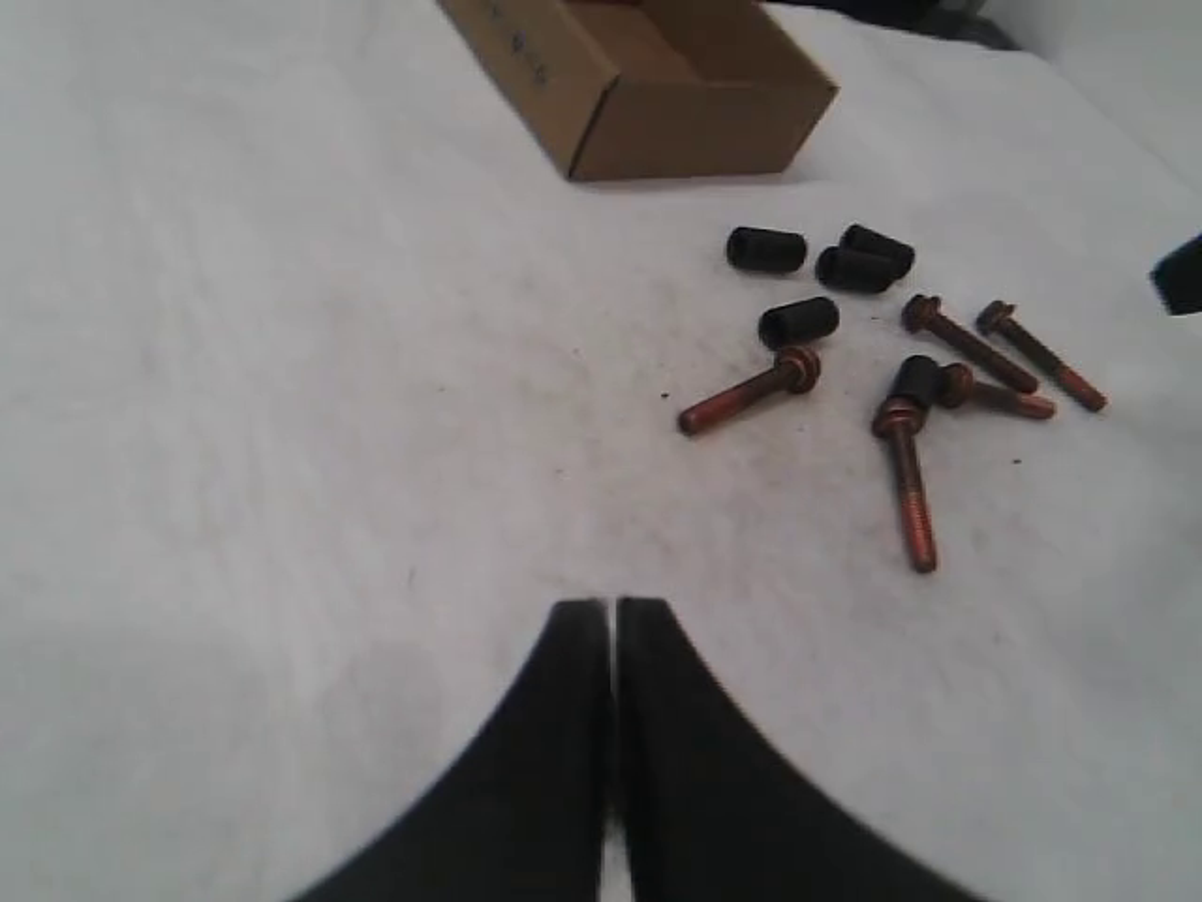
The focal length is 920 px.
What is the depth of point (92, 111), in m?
0.315
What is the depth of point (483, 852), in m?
0.066
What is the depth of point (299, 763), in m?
0.209
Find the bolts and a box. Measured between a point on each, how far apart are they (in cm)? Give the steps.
Bolts: at (752, 397), depth ≈ 35.1 cm
Box: at (641, 85), depth ≈ 38.0 cm
Gap across the image ≈ 13.4 cm
Depth gap = 38.0 - 35.1 = 2.9 cm
Total distance = sqrt(gap across the image^2 + depth gap^2) = sqrt(13.4^2 + 2.9^2) = 13.7 cm
